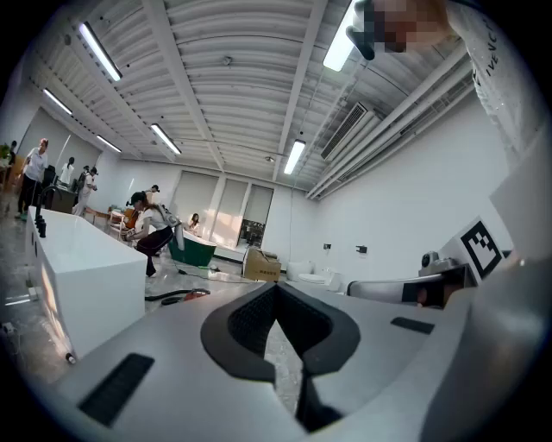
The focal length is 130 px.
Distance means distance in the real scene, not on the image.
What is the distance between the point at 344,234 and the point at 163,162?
6.421 m

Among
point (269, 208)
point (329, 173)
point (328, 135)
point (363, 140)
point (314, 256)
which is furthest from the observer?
point (269, 208)

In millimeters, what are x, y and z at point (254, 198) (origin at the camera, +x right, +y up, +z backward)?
(-718, 673, -4317)

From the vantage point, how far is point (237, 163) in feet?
12.476

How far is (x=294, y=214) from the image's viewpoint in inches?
166.00

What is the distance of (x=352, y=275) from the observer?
1985mm

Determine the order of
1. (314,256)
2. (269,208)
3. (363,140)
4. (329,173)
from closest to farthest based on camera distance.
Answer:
(363,140) < (329,173) < (314,256) < (269,208)

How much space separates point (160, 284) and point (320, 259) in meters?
3.349

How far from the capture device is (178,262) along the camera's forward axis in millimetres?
2337

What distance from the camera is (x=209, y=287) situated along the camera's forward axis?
1.736 m

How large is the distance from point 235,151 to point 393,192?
3.601 metres

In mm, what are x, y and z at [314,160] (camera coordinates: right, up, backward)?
(935, 1411, -2900)

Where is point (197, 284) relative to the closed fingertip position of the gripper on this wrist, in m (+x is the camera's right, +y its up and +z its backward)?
(-1.211, -0.968, -1.620)

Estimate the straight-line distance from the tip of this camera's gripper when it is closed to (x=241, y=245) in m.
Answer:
4.197

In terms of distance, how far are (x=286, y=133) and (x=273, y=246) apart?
308.7cm

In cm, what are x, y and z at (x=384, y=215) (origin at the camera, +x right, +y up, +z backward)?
(165.1, 5.4, -164.1)

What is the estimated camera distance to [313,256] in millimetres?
3666

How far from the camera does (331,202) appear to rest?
3399mm

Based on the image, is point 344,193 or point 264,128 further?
point 344,193

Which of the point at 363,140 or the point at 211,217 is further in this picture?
the point at 211,217

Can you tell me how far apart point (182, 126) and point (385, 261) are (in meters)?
4.769

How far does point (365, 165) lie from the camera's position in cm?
213.7

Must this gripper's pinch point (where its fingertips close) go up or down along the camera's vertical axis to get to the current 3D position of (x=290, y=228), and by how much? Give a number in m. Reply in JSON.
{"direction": "down", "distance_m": 0.247}

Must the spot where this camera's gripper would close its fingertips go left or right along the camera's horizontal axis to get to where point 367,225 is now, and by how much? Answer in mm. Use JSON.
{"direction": "right", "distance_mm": 1567}

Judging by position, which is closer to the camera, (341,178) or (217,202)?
(341,178)

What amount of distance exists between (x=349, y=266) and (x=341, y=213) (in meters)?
1.209

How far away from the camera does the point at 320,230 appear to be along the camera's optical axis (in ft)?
11.951
